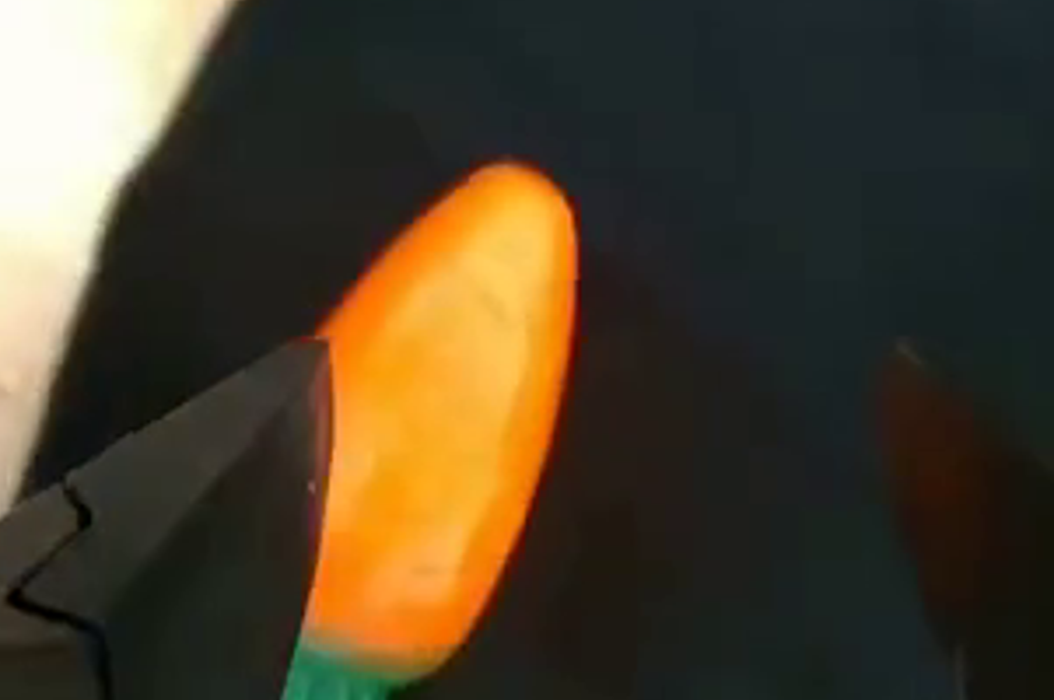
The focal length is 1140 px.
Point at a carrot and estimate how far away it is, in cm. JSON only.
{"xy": [439, 411], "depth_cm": 15.0}
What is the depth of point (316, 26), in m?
0.17
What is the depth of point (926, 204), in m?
0.18
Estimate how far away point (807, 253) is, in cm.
17.9
